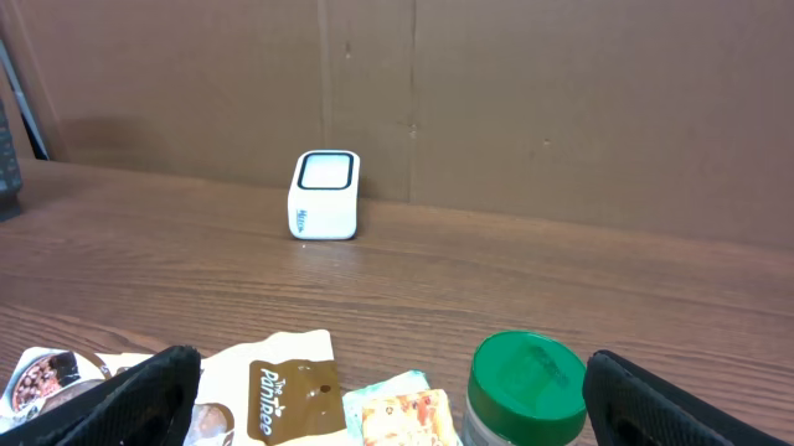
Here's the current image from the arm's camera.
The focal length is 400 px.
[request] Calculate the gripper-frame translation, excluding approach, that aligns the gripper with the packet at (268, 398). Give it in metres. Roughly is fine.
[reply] left by 0.09 m; down by 0.16 m
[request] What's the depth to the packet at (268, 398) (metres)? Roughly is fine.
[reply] 0.28 m
